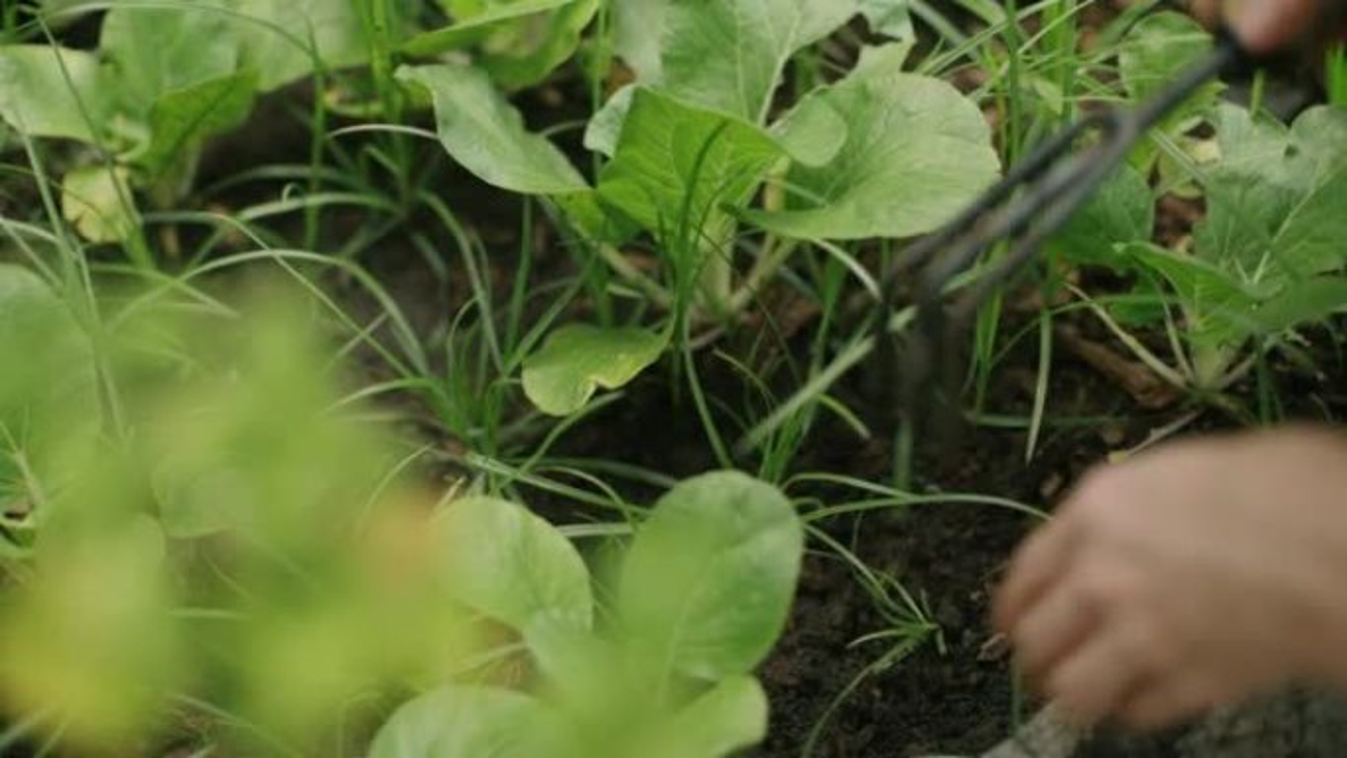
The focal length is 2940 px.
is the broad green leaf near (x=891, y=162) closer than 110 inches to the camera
Yes.
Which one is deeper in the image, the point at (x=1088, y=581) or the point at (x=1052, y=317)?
The point at (x=1052, y=317).
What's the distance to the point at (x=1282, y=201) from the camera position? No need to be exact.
44 inches.
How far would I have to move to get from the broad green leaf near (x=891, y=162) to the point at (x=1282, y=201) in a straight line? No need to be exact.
6 inches.
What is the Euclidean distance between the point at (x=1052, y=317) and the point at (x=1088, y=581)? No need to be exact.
15 inches.
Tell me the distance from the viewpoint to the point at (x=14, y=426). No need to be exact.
44 inches.
